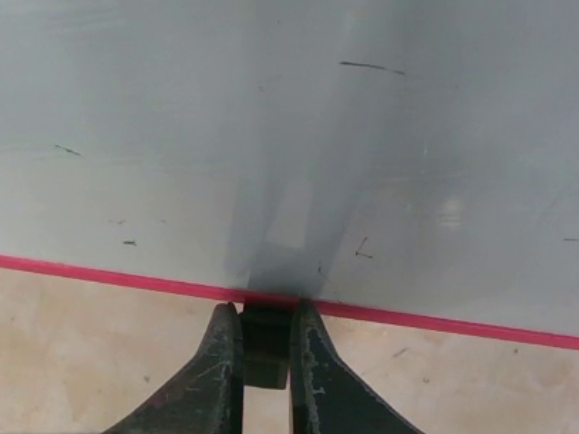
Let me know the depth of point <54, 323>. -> It's about 7.7 inches away.
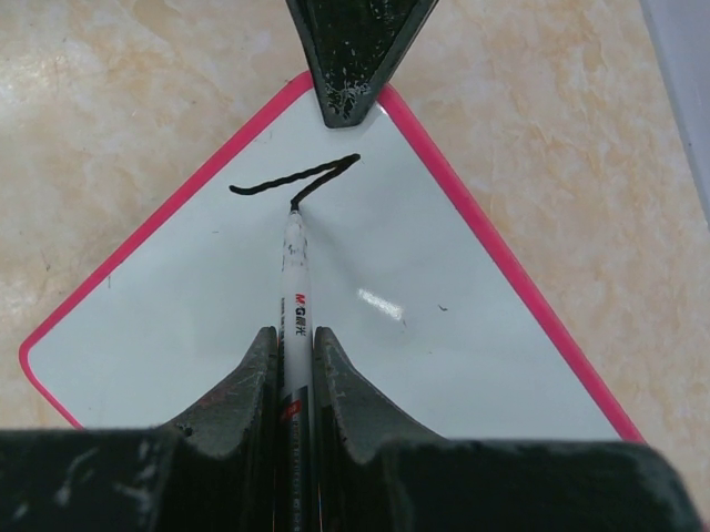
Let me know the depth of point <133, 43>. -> It's about 12.9 inches away.
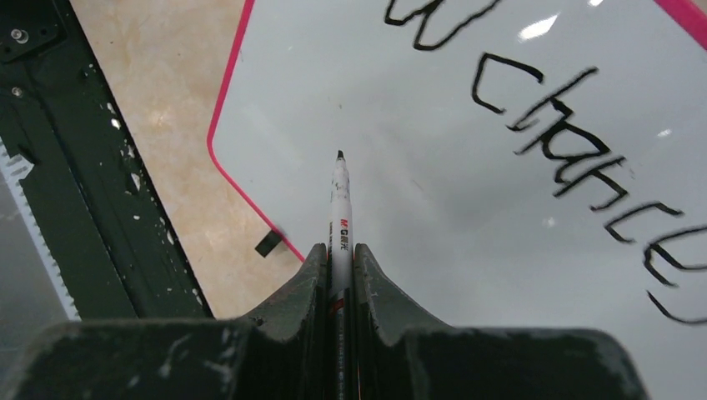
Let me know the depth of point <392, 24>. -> It's about 6.8 inches away.
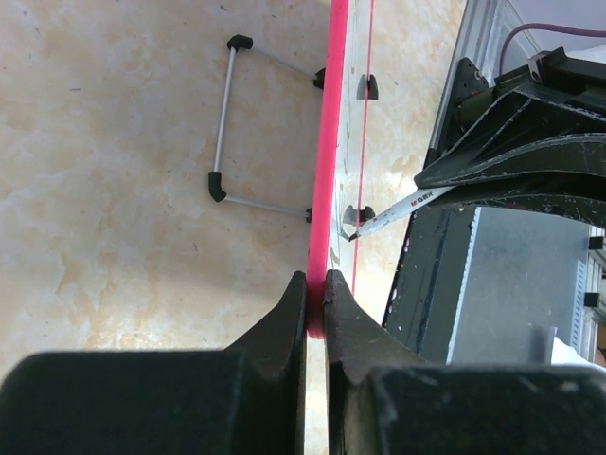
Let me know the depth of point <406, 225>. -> It's about 19.6 inches away.
